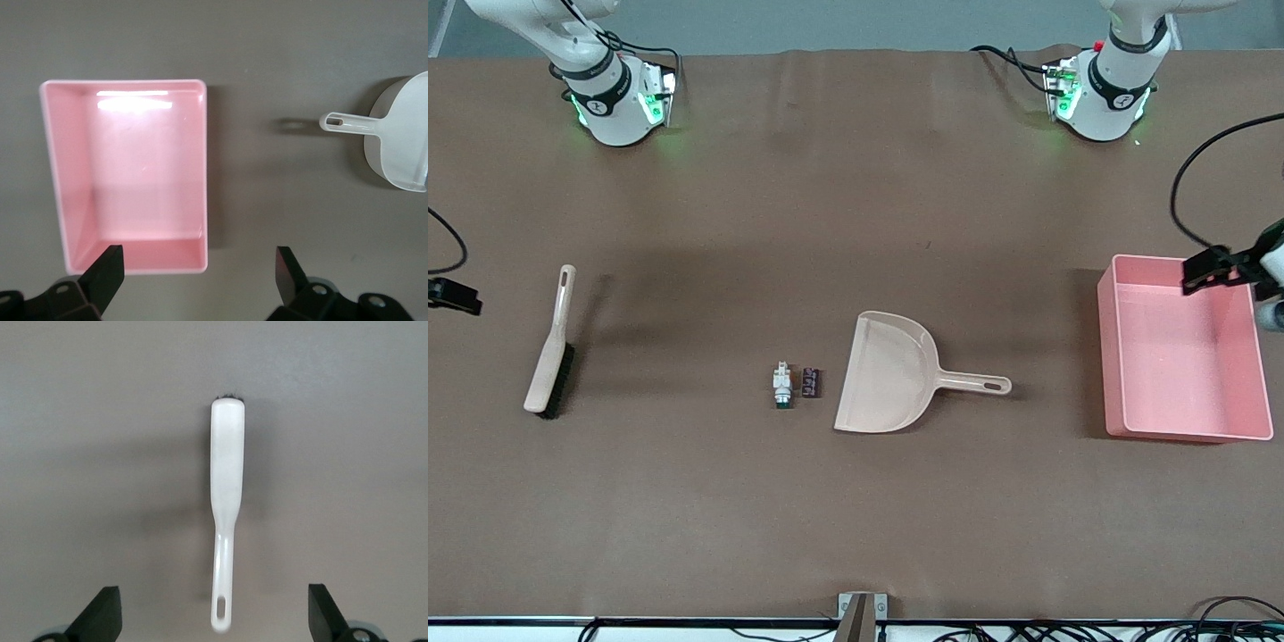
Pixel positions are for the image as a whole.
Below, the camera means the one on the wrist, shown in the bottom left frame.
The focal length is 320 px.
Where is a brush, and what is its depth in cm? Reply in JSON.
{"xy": [226, 473], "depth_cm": 37.9}
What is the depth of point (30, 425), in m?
0.418
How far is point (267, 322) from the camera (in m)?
0.384
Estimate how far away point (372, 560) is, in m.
0.454
